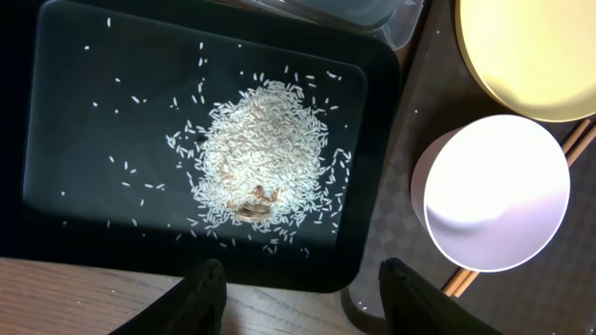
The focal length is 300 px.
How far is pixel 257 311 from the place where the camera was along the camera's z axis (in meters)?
0.261

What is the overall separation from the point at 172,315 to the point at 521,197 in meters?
0.292

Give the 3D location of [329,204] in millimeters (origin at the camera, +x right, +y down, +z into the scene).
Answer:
(24, 31, 257)

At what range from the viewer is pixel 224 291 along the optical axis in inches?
3.88

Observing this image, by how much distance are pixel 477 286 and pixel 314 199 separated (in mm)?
179

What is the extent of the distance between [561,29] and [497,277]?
227 mm

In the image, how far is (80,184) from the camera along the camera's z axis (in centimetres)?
22.9

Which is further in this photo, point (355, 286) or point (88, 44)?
point (355, 286)

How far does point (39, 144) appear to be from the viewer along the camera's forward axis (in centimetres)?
22.1

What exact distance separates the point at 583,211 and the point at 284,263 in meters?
0.287

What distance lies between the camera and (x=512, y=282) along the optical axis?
0.287 meters

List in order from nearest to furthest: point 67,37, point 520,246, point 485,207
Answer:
point 67,37
point 520,246
point 485,207

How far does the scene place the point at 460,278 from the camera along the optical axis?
10.88 inches

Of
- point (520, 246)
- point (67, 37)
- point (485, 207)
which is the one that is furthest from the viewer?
point (485, 207)

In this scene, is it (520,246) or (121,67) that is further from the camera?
(520,246)

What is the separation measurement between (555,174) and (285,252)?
22.4cm

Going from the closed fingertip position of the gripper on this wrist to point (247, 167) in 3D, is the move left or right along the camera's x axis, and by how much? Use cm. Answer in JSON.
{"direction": "left", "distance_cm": 4.1}

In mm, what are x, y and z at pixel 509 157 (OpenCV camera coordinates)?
(178, -9, 255)

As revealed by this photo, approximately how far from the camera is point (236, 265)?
0.798 ft

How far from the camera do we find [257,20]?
20.5cm

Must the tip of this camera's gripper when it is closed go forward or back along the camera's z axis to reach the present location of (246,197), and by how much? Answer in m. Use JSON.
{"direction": "forward", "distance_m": 0.149}

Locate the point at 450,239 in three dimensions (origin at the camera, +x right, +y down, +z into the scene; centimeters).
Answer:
(12.6, 6.0, 25.4)

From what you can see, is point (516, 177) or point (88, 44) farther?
point (516, 177)

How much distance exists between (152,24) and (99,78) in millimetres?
56

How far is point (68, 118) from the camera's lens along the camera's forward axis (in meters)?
0.221

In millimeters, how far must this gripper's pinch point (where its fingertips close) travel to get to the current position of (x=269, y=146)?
156

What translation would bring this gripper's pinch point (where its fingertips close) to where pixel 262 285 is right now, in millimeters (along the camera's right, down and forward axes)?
(-28, 53, 130)
